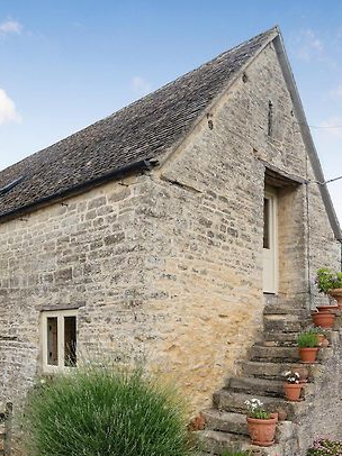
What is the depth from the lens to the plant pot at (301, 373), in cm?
687.9
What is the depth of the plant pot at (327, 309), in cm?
787.1
